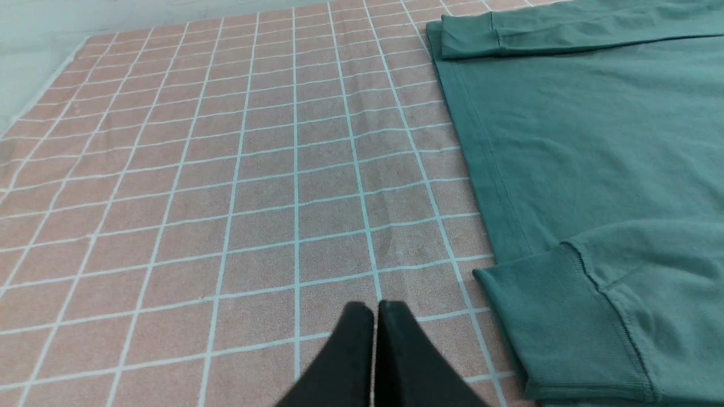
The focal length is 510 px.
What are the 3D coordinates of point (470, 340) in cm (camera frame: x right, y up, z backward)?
(5.6, -6.8, -26.8)

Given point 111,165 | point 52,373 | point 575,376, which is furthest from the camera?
point 111,165

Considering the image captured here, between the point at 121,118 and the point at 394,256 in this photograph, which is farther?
the point at 121,118

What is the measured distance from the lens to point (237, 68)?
23.22 inches

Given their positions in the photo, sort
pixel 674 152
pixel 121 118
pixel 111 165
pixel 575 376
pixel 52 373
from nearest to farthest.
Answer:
pixel 575 376, pixel 52 373, pixel 674 152, pixel 111 165, pixel 121 118

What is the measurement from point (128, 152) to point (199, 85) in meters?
0.14

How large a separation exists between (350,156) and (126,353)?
0.22 metres

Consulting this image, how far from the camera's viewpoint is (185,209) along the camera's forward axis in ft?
1.27

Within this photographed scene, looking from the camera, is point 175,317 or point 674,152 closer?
point 175,317

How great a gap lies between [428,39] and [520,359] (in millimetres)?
433

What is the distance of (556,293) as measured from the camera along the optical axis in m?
0.28

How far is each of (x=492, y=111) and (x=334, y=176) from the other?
0.15 meters

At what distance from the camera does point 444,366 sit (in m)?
0.09

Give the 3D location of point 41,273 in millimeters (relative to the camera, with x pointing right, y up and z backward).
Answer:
(-218, -43, -346)

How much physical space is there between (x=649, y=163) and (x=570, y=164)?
54 mm

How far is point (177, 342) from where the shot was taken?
0.945 feet

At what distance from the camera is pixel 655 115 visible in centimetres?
40.6

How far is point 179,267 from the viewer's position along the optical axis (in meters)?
0.34

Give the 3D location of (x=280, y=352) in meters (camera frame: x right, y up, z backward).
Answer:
(-0.045, -0.077, -0.276)

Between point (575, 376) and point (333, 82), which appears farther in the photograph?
point (333, 82)

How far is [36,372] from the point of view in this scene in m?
0.28

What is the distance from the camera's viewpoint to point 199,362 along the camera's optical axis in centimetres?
27.7

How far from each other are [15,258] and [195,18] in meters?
0.50
